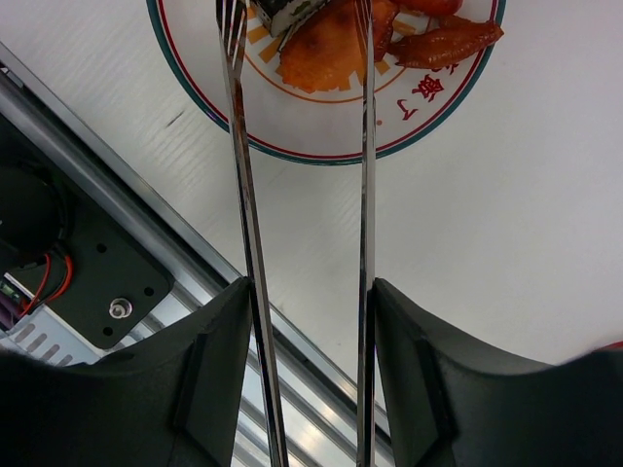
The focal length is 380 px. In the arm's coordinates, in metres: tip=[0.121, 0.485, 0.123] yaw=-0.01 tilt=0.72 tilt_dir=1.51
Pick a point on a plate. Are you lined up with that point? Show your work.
Plate: pixel (295, 125)
Spot straight below the gripper: (307, 243)
Error right in the picture ≈ -0.006 m
Error up in the picture ≈ 0.074 m
Picture right, in the arm's axes = (cos(yaw), sin(yaw)) = (cos(-0.01), sin(-0.01)) = (1.000, -0.010)
Picture up, in the arm's axes = (-sin(yaw), cos(yaw)) = (0.010, 1.000)
Move = error right · picture right + error up · picture up = -0.006 · (1.000, -0.010) + 0.074 · (0.010, 1.000) = (-0.005, 0.074) m
Target = tip + move = (0.121, 0.485) + (-0.005, 0.074) = (0.116, 0.559) m
Length of the move = √((-0.005)² + 0.074²) = 0.074 m
Lined up (within 0.02 m)? 0.074 ≥ 0.02, so no
